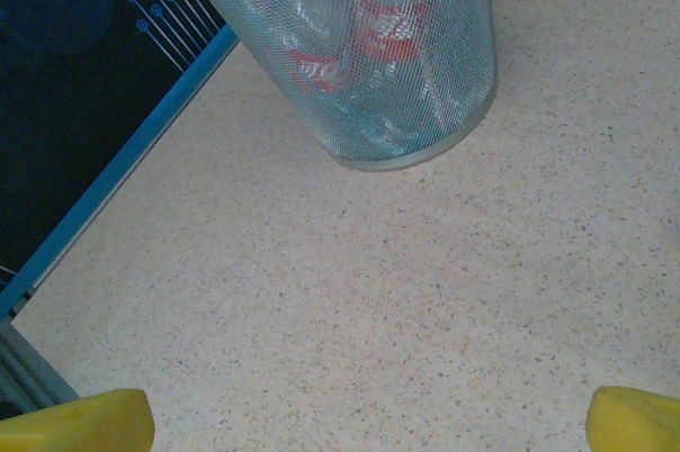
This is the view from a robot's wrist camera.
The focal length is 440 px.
planar TCP move to the bin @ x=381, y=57 = 1.2 cm to the right; 5.3 cm up
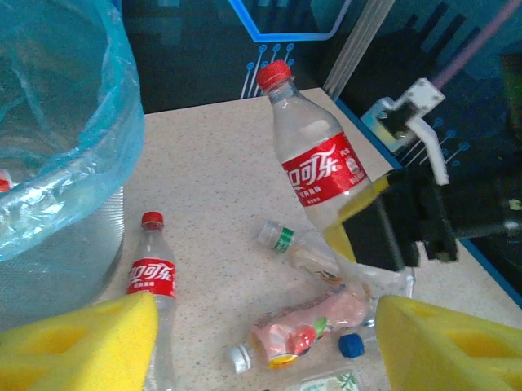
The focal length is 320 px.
planar TCP move to the white cap @ x=238, y=353 = 3.1 cm to the left; 26.1 cm down
